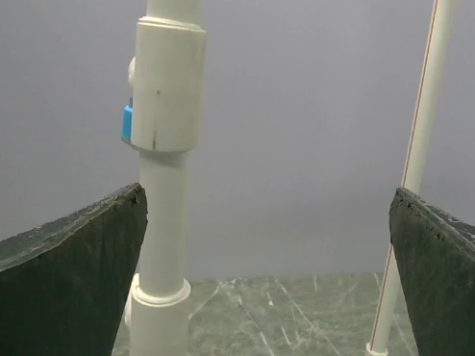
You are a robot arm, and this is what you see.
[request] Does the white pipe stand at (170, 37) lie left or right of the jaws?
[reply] left
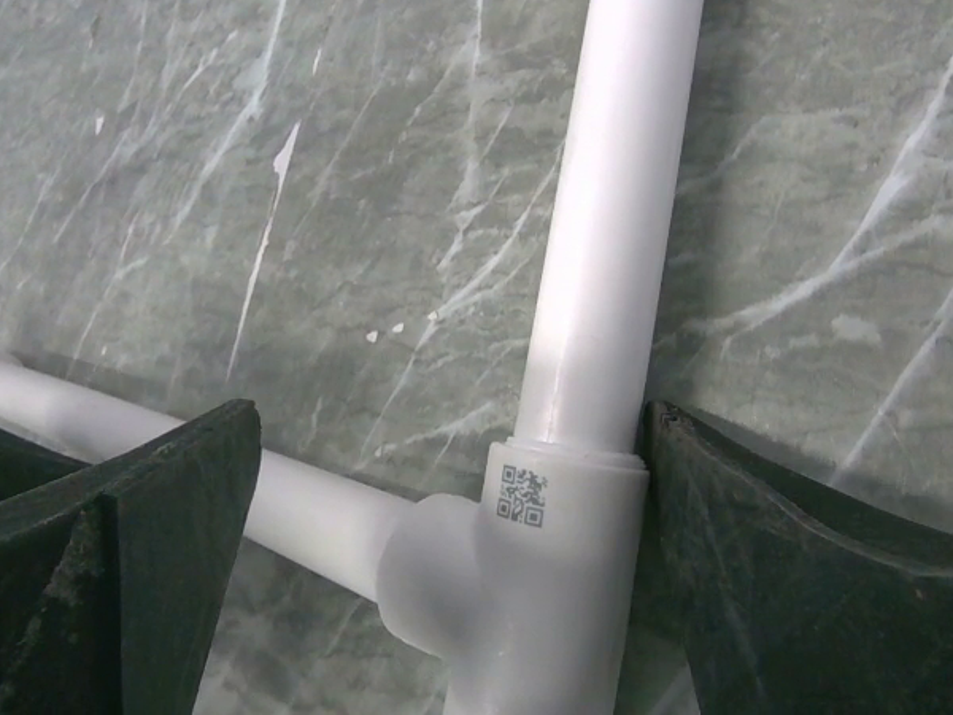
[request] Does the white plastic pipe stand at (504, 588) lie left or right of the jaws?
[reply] right
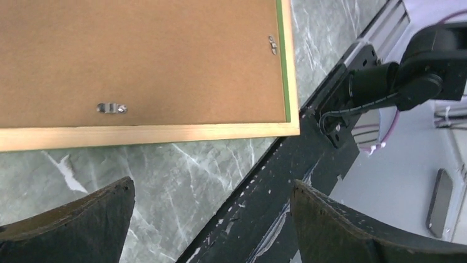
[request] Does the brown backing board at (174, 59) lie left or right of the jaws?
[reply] left
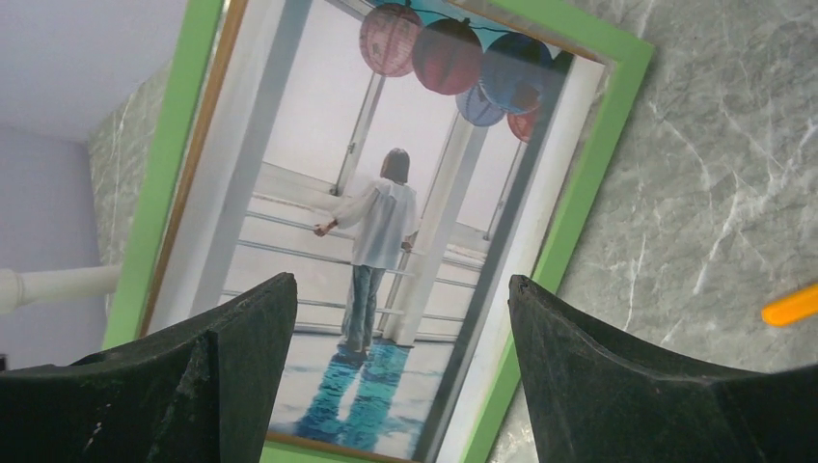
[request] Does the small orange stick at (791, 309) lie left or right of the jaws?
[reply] right
